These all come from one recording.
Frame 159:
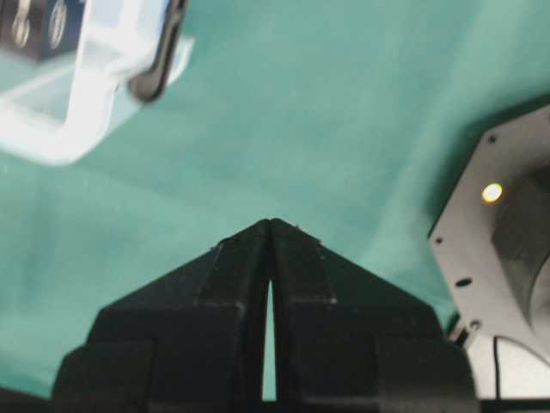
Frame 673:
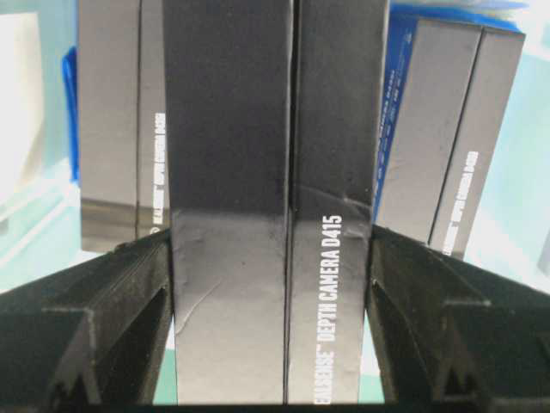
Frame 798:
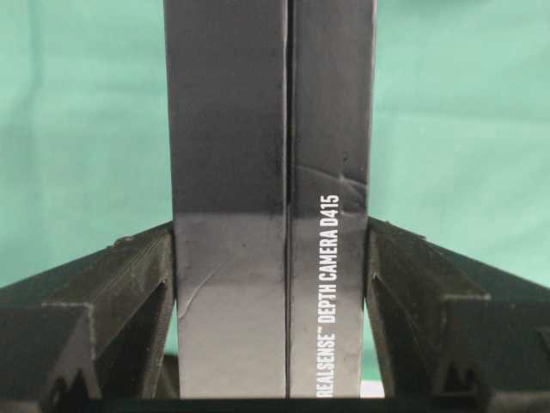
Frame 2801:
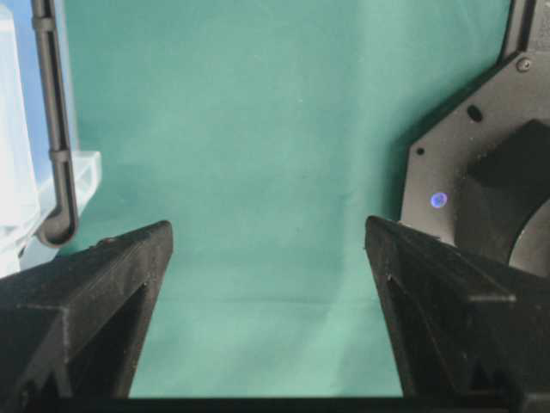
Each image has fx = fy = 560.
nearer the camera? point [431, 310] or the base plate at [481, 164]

point [431, 310]

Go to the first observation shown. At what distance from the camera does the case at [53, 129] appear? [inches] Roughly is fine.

9in

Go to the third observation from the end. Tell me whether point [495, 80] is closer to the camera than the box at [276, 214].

no

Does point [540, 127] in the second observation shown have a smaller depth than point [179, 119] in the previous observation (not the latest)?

no

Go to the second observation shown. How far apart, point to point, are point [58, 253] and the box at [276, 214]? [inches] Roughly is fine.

11in

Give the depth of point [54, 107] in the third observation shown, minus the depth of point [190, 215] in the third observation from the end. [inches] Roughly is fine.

12in

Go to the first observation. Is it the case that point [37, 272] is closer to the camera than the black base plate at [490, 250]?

no

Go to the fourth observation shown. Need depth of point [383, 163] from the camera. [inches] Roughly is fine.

15in

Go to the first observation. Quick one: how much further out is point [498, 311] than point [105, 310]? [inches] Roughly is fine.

13in

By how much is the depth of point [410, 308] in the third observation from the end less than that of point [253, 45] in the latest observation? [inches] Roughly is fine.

9in

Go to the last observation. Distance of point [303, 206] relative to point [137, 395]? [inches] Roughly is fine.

8in

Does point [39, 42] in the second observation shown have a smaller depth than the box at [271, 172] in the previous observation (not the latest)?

no

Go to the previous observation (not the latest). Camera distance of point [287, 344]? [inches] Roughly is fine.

6in

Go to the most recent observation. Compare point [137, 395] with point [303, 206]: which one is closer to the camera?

point [303, 206]

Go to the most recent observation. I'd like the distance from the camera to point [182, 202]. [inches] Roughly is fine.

15in

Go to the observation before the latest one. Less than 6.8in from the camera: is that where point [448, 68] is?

no

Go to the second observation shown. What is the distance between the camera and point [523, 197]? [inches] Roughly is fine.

16in

